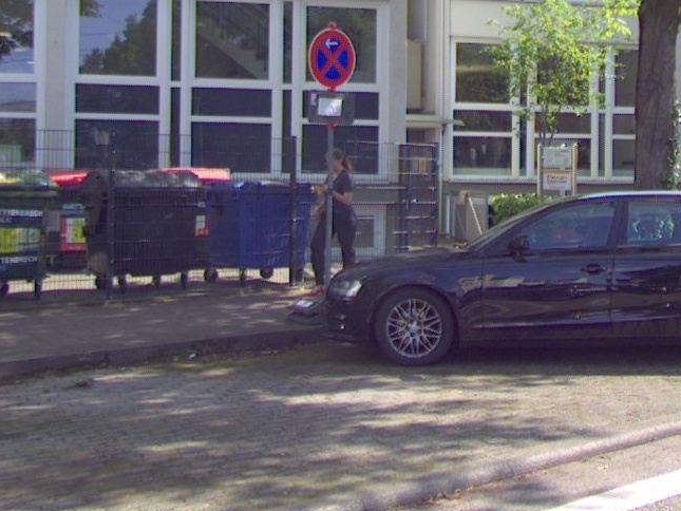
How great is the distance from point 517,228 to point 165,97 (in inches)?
362

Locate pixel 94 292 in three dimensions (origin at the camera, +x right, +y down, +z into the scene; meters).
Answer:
(-2.89, 0.41, 12.55)

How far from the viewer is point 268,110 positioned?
17003 millimetres

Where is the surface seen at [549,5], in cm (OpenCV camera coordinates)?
(442, -507, 2165)

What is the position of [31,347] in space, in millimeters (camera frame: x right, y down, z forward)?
(-2653, 754, 9244)

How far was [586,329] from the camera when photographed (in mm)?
8652

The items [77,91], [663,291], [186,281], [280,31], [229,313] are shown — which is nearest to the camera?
[663,291]

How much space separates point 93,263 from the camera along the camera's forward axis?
12935mm

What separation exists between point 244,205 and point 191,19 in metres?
6.74

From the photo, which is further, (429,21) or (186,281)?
(429,21)

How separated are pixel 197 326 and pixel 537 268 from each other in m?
3.49

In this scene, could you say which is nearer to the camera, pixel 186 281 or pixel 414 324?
pixel 414 324

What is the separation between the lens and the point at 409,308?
345 inches

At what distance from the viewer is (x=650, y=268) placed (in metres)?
8.49

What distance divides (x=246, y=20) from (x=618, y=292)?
14063mm

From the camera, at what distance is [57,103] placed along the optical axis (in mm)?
16248

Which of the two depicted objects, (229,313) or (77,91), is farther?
(77,91)

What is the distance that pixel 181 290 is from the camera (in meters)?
12.8

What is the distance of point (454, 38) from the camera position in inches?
844

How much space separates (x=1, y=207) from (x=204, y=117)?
5654 millimetres

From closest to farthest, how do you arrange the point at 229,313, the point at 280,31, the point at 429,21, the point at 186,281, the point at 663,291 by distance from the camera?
1. the point at 663,291
2. the point at 229,313
3. the point at 186,281
4. the point at 280,31
5. the point at 429,21

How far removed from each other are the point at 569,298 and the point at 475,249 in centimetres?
87

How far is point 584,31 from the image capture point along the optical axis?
64.8 feet
